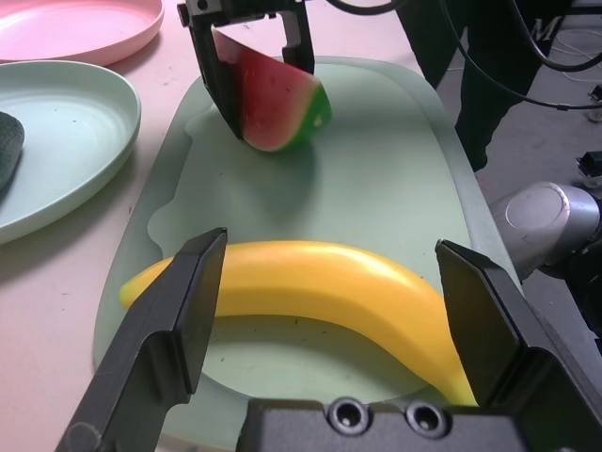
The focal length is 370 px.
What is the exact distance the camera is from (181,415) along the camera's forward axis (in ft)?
0.508

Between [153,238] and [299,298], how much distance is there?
0.350 feet

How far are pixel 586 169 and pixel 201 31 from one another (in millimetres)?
1400

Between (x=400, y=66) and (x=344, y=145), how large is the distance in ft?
0.463

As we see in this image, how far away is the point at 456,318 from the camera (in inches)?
4.21

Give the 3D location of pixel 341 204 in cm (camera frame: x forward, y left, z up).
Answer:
(23.4, -2.6, 1.5)

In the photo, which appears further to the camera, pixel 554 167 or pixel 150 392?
pixel 554 167

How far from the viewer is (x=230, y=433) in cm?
15.0

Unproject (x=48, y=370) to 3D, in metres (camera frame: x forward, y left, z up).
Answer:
(0.168, 0.114, -0.065)

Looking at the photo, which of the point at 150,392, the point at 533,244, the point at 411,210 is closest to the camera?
the point at 150,392

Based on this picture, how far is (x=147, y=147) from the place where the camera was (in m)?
0.277

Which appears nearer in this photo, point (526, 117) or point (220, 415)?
point (220, 415)

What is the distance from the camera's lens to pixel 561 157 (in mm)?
1329

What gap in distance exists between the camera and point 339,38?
0.401 meters

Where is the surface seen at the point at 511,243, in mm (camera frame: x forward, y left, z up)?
(423, -242, -18)

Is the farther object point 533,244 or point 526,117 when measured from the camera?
point 526,117

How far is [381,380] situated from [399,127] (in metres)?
0.196

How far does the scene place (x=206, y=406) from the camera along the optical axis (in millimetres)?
157

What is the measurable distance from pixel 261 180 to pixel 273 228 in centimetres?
4.4

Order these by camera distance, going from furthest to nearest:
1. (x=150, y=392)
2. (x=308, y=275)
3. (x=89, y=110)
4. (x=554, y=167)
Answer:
(x=554, y=167)
(x=89, y=110)
(x=308, y=275)
(x=150, y=392)

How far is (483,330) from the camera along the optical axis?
91mm

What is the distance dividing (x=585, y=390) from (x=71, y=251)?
0.234 meters

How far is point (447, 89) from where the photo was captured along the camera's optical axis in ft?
5.347
